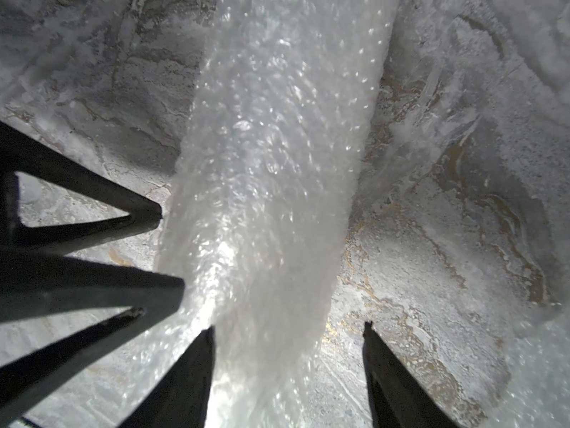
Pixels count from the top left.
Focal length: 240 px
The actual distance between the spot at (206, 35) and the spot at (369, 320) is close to 23 cm.
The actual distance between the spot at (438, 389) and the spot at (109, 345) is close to 21 cm.
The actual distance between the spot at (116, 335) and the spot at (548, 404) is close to 27 cm.
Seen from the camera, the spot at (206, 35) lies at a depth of 18 cm.
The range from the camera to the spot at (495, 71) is 15 cm.
